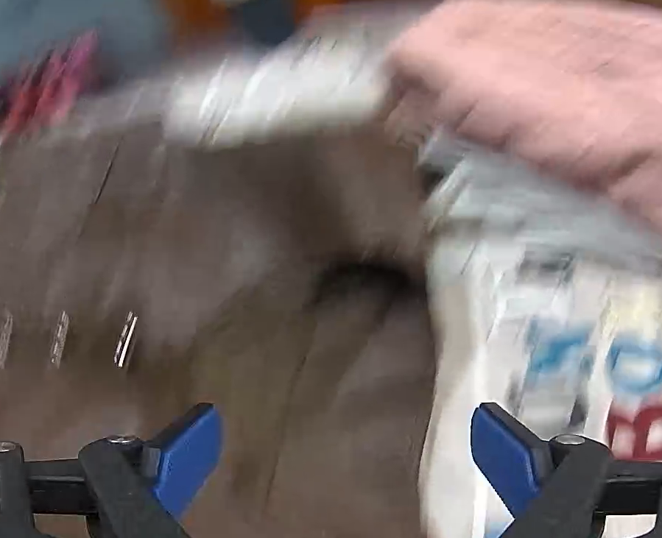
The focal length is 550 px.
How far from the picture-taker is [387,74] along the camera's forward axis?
1.111ft

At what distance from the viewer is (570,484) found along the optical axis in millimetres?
76

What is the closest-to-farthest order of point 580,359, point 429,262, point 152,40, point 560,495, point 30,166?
point 560,495, point 580,359, point 429,262, point 30,166, point 152,40

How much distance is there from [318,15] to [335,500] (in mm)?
485

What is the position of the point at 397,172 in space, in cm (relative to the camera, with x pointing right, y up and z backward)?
(4.0, 5.8, -32.9)

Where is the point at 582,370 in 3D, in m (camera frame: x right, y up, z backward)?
(0.128, -0.051, -0.257)

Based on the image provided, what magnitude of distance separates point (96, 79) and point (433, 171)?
41.6 cm

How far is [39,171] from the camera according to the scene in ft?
1.464

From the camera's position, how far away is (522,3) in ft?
1.057

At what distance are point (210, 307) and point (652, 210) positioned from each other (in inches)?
10.16

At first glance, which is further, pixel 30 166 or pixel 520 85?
pixel 30 166

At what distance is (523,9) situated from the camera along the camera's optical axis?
32.0cm

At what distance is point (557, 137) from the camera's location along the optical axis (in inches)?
10.77

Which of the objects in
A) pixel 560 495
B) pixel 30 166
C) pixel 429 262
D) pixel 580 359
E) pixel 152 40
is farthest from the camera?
pixel 152 40

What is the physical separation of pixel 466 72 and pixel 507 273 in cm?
11.9

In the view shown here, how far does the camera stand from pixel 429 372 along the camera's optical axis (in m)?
0.276

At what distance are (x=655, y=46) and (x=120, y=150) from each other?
40.3 centimetres

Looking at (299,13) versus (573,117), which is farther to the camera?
(299,13)

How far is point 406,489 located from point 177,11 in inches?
21.72

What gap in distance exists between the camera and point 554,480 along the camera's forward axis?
0.078 meters

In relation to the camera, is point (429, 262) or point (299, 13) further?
point (299, 13)

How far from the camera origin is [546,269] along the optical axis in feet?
0.952

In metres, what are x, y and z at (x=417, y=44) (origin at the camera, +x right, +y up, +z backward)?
(0.053, 0.141, -0.322)
